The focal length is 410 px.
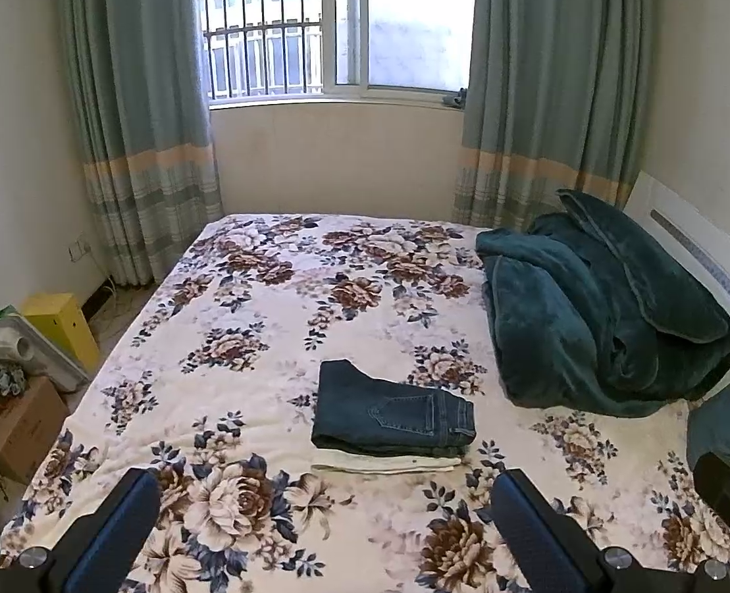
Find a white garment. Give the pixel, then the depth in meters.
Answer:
(386, 464), 0.727 meters

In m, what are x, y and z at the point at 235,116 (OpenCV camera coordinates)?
(-0.583, -0.874, 1.697)

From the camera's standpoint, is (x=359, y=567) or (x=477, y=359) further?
(x=477, y=359)

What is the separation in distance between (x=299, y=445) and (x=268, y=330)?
400mm

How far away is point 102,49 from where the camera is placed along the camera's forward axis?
1.309 metres

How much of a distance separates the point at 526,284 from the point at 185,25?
66.72 inches

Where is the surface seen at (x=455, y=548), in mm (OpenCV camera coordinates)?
(176, 443, 605)

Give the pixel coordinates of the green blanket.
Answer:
(603, 315)

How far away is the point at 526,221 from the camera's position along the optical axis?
181.2cm

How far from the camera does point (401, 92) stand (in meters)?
1.699

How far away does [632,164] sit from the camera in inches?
60.56

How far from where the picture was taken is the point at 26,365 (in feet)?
3.636

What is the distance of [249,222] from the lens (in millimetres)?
1679

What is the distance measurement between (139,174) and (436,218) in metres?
1.477

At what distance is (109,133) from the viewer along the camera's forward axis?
5.049 ft

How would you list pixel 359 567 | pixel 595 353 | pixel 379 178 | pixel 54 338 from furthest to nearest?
pixel 379 178, pixel 54 338, pixel 595 353, pixel 359 567

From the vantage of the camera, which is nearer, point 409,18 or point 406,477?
point 406,477

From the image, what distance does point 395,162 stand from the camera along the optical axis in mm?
1808

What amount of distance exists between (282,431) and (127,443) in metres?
0.363
